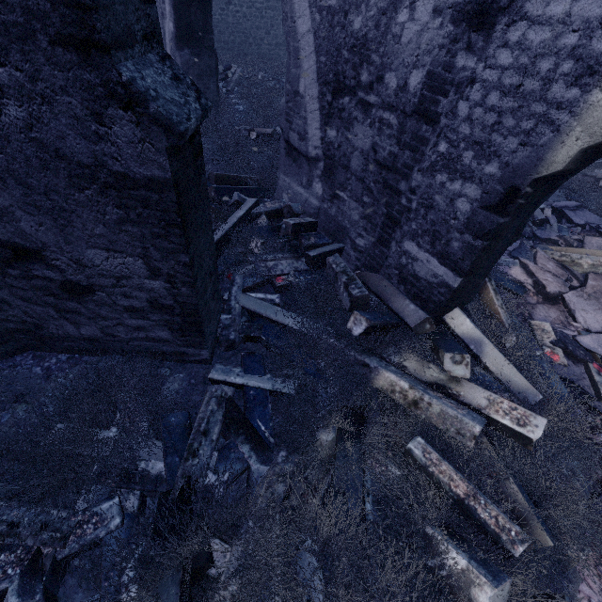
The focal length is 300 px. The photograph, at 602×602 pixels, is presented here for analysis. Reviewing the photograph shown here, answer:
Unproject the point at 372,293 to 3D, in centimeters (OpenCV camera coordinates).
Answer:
(93, -9, 391)

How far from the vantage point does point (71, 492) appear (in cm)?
200

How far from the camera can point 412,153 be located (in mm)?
2854

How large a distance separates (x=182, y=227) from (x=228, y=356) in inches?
63.2

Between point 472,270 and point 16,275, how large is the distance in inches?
147

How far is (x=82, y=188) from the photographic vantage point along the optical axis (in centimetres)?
171

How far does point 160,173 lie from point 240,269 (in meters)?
2.31

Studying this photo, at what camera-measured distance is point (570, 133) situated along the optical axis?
6.19 ft

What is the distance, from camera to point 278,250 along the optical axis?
4238 millimetres

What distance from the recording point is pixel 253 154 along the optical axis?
621cm

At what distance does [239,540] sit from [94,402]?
1.53 meters

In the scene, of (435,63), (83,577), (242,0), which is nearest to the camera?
(83,577)

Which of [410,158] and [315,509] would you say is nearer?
[315,509]

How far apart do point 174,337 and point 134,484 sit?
44.4 inches

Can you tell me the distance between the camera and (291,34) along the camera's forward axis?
3.56m

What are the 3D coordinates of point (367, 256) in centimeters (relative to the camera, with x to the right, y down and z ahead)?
(84, -56, 379)

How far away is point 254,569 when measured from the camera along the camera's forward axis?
1901 millimetres

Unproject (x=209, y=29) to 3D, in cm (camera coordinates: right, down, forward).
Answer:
(-202, -597, 662)

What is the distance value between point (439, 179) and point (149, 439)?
322 cm

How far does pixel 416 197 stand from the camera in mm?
2945

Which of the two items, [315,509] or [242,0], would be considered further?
[242,0]

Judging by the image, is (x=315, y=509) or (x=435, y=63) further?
(x=435, y=63)

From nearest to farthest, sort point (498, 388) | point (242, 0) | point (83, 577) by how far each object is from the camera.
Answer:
1. point (83, 577)
2. point (498, 388)
3. point (242, 0)
